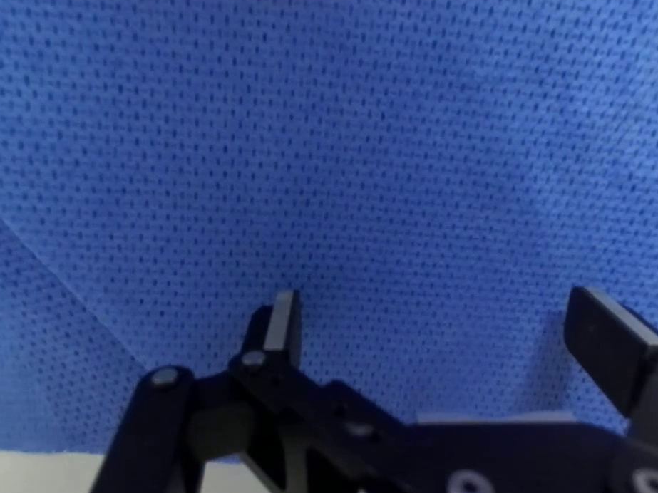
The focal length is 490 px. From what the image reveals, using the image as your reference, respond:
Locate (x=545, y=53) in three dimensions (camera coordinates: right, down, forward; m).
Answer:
(0.062, -0.055, 0.139)

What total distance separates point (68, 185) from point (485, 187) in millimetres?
125

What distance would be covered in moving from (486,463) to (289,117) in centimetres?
10.2

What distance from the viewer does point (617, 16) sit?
13.7cm

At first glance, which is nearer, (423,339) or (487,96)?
(487,96)

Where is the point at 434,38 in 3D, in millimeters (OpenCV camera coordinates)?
(29, -58, 136)

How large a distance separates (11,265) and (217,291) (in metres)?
0.062

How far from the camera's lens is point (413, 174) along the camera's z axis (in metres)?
0.147

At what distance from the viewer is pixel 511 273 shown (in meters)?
0.159

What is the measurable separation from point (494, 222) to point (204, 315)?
0.317 feet

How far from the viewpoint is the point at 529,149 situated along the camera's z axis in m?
0.147

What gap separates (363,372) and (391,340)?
0.050 ft

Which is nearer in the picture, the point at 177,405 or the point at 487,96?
the point at 177,405

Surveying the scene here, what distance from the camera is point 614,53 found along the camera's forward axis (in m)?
0.140

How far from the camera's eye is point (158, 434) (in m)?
0.090

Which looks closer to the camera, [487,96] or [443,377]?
[487,96]

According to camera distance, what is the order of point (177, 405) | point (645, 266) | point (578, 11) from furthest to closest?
point (645, 266)
point (578, 11)
point (177, 405)

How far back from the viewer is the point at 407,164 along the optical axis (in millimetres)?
146

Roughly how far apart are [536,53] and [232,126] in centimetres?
8.9

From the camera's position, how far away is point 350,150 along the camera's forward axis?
0.472 feet

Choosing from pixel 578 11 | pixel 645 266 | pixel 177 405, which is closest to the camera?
pixel 177 405

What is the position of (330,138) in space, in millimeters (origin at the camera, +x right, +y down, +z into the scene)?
(0, -32, 142)

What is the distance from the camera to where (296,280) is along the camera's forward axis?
0.155 metres
